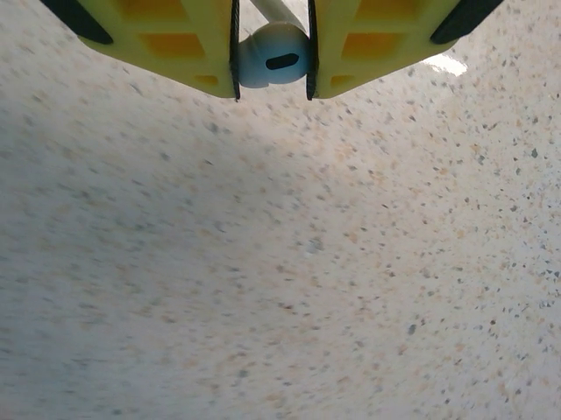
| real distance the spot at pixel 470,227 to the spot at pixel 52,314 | 20 cm. |
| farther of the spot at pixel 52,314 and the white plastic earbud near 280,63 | The spot at pixel 52,314. |
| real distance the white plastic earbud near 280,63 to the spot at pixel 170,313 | 13 cm. |
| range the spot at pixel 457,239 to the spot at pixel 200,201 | 13 cm. |
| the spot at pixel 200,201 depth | 16 cm. |
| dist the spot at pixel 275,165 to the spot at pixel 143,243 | 7 cm. |
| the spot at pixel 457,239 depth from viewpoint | 17 cm. |
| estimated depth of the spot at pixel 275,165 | 16 cm. |
